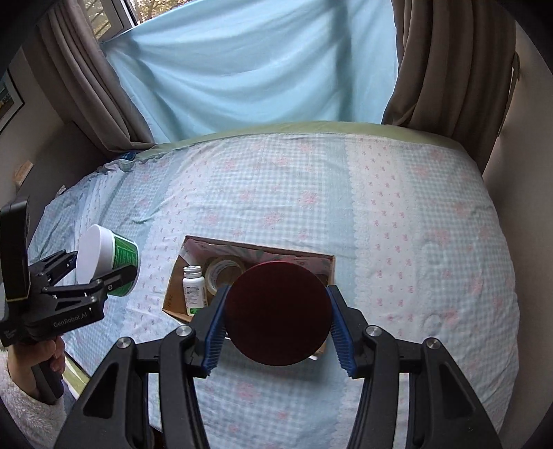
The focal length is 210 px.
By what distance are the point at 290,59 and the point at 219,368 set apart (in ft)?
3.22

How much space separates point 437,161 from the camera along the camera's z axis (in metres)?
0.46

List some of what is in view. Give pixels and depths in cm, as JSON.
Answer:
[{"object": "red-lidded jar", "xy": [278, 312], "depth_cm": 8.7}, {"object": "bed", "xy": [414, 225], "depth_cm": 40.7}, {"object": "open cardboard box", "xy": [178, 294], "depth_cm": 38.7}]

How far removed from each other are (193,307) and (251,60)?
85.8cm

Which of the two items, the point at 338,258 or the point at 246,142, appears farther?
the point at 246,142

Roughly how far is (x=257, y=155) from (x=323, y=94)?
0.44 metres

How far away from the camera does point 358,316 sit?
8.3 cm

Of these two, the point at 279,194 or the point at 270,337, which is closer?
the point at 270,337

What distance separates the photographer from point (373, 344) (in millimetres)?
66

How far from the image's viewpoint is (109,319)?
451 mm

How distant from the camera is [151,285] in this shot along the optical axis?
0.48 metres

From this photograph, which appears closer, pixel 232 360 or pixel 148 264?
pixel 232 360

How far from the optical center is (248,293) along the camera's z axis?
0.09 metres

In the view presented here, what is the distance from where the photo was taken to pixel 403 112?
1.799 feet

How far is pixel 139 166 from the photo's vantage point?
763 mm

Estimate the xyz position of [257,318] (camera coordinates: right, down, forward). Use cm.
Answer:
(-0.8, 3.6, 8.8)

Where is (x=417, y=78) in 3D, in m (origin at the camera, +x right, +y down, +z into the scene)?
(0.432, -0.480, 0.404)

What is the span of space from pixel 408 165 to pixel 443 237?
0.22 metres
